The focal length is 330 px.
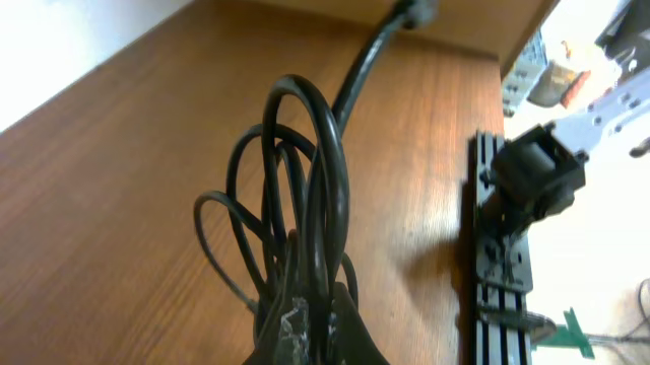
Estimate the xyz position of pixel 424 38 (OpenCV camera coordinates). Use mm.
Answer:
(256, -378, 853)

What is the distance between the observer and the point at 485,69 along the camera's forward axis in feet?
2.560

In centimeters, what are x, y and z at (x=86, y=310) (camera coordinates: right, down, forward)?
(-26.8, 14.4, 36.7)

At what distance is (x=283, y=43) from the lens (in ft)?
2.538

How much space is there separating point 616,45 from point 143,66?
2.638 metres

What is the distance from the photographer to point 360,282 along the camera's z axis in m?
0.416

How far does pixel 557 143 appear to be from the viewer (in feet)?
1.136

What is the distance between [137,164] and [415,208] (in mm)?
431

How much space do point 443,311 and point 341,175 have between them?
0.375 meters

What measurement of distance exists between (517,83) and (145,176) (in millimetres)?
2133

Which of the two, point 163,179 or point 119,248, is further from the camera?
point 163,179

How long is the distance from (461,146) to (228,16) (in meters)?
0.656

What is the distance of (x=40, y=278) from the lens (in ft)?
1.264

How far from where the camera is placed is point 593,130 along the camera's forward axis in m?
0.329

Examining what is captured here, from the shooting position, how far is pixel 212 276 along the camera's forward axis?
404mm

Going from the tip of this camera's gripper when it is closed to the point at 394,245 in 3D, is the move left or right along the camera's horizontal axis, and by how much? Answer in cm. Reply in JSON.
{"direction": "right", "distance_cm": 9.6}

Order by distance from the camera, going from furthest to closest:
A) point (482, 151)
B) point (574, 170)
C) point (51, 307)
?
point (482, 151)
point (51, 307)
point (574, 170)

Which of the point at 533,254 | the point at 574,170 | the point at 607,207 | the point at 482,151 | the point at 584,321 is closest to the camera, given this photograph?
the point at 574,170

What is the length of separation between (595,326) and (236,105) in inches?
61.89

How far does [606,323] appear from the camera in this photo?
4.247 feet

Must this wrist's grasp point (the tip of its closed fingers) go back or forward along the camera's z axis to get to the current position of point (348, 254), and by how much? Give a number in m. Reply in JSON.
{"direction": "forward", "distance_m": 0.342}

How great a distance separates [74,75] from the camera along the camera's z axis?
0.616 meters

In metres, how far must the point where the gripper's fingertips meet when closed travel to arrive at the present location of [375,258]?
0.357

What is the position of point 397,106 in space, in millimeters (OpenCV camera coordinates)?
(142, -151, 653)

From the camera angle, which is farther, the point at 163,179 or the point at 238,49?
the point at 238,49

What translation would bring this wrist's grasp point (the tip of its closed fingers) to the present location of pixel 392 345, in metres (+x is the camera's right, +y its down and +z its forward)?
(0.077, 0.150, 0.277)

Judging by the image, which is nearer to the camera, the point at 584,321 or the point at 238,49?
the point at 238,49
